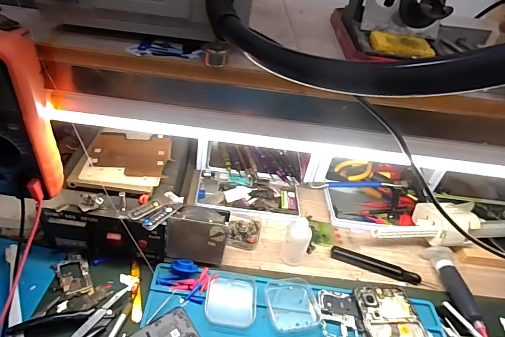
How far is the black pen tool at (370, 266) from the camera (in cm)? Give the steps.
Edge pixels: (330, 250), (421, 281)
Actual size across the view ≈ 14.4 cm
Size in pixels = √((421 − 330)² + (281 − 250)²) = 96 px
Focal length ≈ 340 px
Depth = focal length × actual size ÷ size in pixels = 340 × 14.4 ÷ 96 = 51.0 cm
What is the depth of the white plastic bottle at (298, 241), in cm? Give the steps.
Edge pixels: (303, 217), (291, 266)
Actual size across the view ≈ 7.2 cm
Size in pixels = √((303 − 291)² + (266 − 217)²) = 50 px
Depth = focal length × actual size ÷ size in pixels = 340 × 7.2 ÷ 50 = 49.0 cm
